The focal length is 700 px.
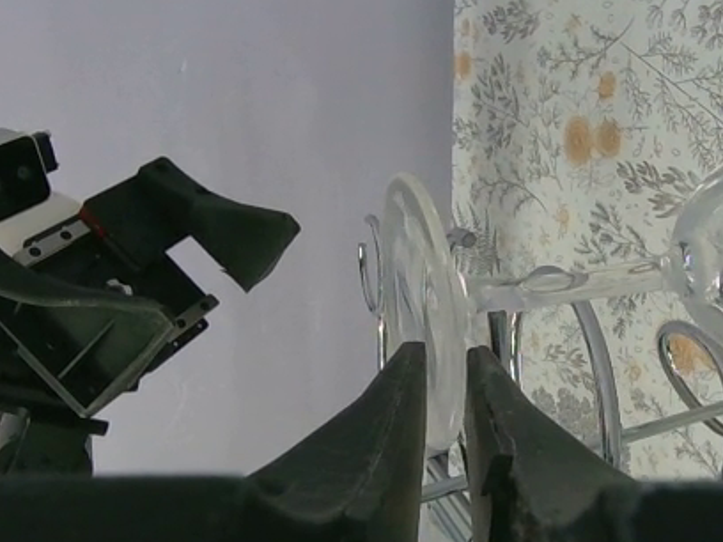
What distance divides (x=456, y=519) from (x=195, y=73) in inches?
24.46

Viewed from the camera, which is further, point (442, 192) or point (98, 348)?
point (442, 192)

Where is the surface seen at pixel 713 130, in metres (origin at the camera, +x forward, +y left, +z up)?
(0.401, -0.216, 0.087)

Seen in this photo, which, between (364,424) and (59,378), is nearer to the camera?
(364,424)

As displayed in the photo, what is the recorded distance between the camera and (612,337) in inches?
20.69

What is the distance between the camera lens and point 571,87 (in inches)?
21.21

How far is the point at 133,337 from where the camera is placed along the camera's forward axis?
33.7 centimetres

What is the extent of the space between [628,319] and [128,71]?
0.54 m

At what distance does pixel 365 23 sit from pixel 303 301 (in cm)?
33.0

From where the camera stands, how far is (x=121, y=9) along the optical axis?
27.83 inches

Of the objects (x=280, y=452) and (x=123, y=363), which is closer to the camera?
(x=123, y=363)

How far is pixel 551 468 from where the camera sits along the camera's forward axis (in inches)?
3.00

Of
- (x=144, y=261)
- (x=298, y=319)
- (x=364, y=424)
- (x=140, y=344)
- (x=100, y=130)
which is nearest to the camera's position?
(x=364, y=424)

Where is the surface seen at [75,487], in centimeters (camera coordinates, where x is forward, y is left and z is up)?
(3.6, 1.4, -1.1)

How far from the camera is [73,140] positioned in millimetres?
731

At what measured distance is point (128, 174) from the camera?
75.4 centimetres

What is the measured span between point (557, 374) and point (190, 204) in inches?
14.01

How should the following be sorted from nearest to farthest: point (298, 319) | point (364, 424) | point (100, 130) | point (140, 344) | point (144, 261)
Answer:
point (364, 424), point (140, 344), point (144, 261), point (100, 130), point (298, 319)

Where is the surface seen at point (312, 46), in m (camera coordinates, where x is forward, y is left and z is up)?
(0.766, 0.052, 0.245)

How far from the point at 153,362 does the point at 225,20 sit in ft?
1.57

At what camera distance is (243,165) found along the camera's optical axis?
78.4cm

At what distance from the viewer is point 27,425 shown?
442mm

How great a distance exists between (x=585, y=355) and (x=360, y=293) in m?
0.36
